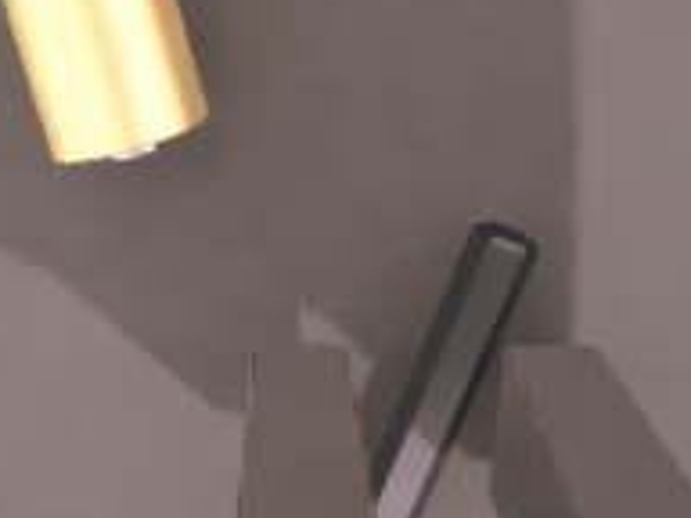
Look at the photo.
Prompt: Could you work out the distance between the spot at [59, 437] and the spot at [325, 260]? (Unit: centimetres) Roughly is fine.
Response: Best guess: 3 cm.

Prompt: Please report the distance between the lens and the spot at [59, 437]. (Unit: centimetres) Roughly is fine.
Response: 12 cm from the camera.

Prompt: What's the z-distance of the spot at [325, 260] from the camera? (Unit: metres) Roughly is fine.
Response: I'd estimate 0.11 m.

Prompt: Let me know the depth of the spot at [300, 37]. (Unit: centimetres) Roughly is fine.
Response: I'd estimate 10 cm.

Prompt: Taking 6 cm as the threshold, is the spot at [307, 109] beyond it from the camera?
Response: yes

